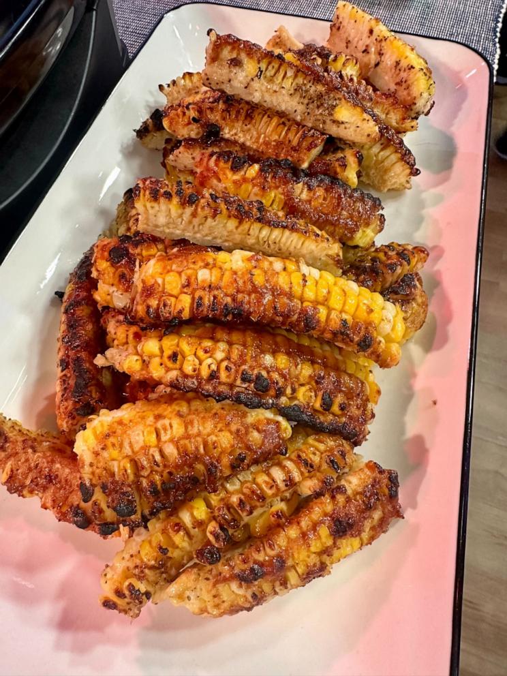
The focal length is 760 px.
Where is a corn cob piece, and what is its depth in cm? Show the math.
Pixel: (251, 370)
Endpoints: (108, 339), (375, 398)
Span in pixels = sqrt((375 - 108)^2 + (398 - 339)^2) = 273 px
Physical span: about 9.8 cm
Distance = focal length * physical span / span in pixels = 760 * 9.8 / 273 = 27.3 cm
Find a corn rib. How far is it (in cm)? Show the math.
Pixel: (266, 300)
Endpoints: (99, 285), (403, 324)
Span in pixels = sqrt((403 - 99)^2 + (324 - 285)^2) = 306 px
Physical span: about 11.0 cm
Distance = focal length * physical span / span in pixels = 760 * 11.0 / 306 = 27.3 cm
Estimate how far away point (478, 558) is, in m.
0.357
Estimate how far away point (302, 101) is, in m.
0.325
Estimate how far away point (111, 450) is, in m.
0.259
